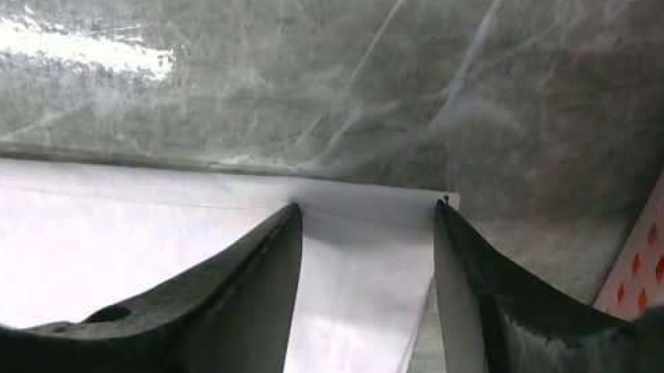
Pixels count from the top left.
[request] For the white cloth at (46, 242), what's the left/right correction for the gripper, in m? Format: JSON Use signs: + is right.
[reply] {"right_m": -0.090}
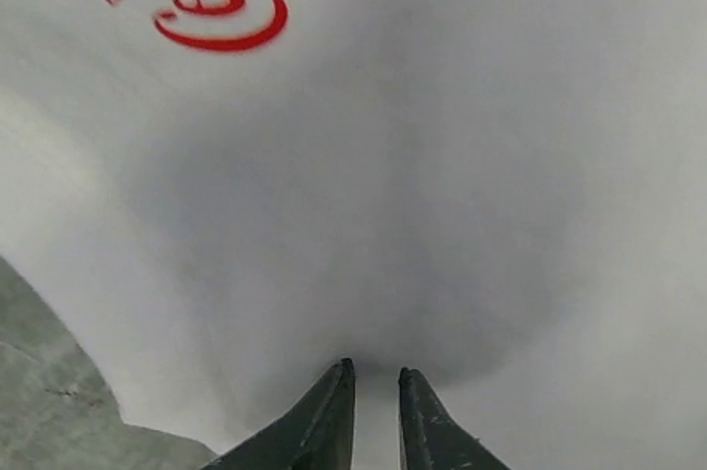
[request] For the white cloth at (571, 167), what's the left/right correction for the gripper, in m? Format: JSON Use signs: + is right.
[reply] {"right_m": 0.042}
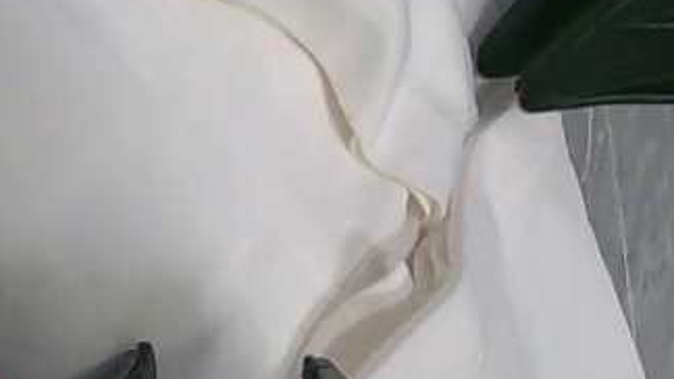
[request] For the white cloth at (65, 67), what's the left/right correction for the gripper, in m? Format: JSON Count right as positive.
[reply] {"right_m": -0.030}
